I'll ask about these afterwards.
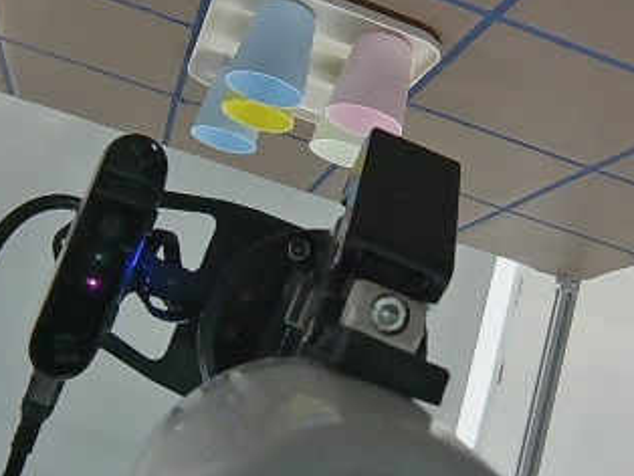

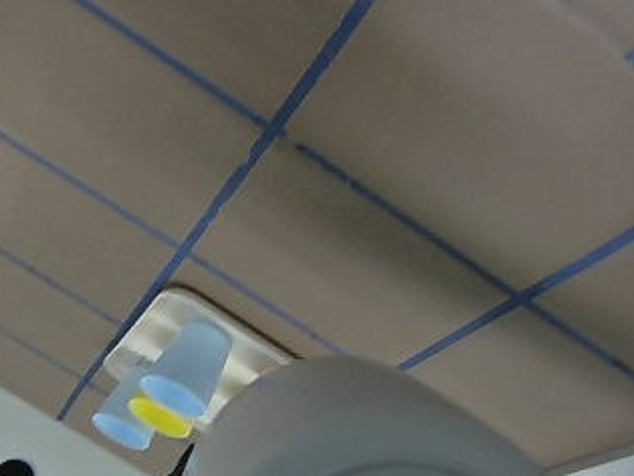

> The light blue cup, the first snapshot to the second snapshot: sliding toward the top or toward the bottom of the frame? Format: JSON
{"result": "toward the bottom"}
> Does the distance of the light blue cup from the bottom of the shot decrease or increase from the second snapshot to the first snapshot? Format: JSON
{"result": "increase"}
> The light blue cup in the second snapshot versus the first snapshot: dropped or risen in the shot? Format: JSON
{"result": "dropped"}
